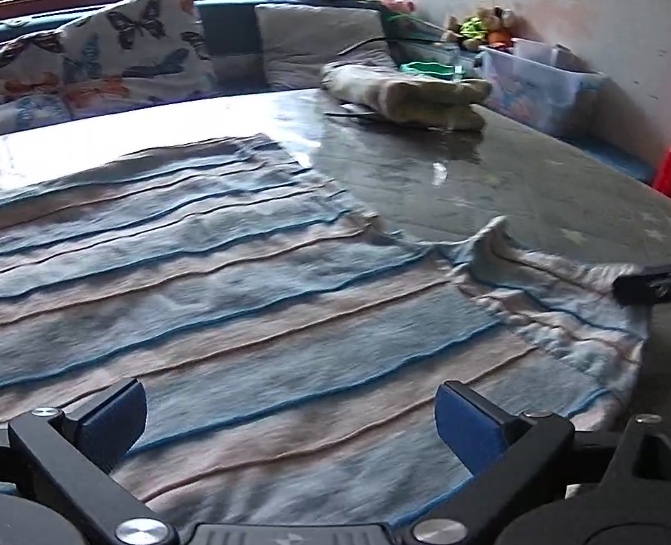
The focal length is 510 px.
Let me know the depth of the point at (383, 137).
It's 52.8 cm away.
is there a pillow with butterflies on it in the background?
yes, there's a butterfly-patterned pillow at the back on the left.
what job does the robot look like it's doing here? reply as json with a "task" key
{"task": "handling or folding a piece of clothing on a table"}
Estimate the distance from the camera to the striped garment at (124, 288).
Looks like 26.5 cm.
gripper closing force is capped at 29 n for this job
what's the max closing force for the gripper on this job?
the gripper's closing force is capped at 29 n.
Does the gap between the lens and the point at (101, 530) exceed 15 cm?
No
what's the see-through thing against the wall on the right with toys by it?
a clear plastic storage bin
